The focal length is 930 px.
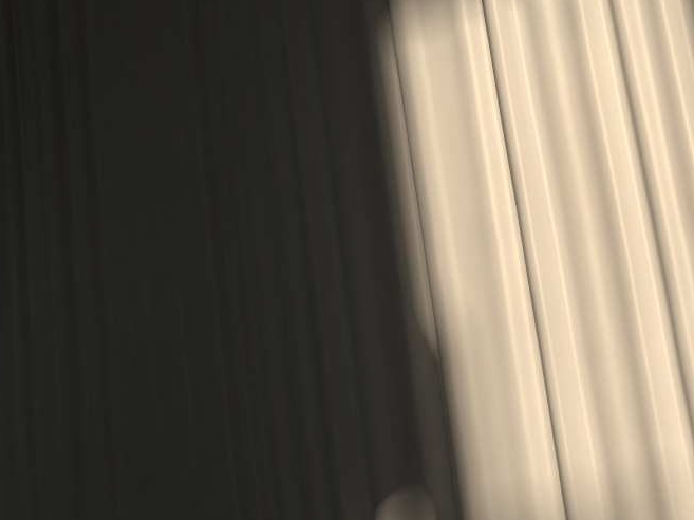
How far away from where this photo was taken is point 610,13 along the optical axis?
480cm

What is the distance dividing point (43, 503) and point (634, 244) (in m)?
4.57

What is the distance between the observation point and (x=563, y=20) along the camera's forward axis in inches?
193

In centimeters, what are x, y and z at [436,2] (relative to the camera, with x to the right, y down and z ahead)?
(50, -140, 540)

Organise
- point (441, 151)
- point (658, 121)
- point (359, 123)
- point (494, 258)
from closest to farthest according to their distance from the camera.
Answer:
1. point (658, 121)
2. point (494, 258)
3. point (441, 151)
4. point (359, 123)

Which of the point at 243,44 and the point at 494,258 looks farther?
the point at 243,44

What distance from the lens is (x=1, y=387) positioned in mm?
7083

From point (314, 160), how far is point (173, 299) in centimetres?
136

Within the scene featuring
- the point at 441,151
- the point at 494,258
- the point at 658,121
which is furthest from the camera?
the point at 441,151

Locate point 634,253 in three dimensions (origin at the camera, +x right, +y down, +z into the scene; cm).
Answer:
(137, -4, 440)

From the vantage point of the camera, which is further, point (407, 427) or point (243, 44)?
point (243, 44)

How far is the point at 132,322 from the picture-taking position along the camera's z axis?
6.38 metres

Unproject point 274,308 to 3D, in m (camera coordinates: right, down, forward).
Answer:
(-0.44, 0.29, 5.69)

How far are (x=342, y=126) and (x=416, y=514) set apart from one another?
2.28 m

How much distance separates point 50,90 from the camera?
288 inches

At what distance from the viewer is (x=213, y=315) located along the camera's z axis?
5.86 metres

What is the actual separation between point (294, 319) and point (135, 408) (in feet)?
4.73

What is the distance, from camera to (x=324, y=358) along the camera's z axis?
17.4ft

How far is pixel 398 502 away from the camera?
488 cm

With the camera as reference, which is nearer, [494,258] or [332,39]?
[494,258]

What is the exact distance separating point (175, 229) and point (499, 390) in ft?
8.61

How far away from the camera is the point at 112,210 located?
6.73m

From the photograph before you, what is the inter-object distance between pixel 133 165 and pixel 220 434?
80.3 inches
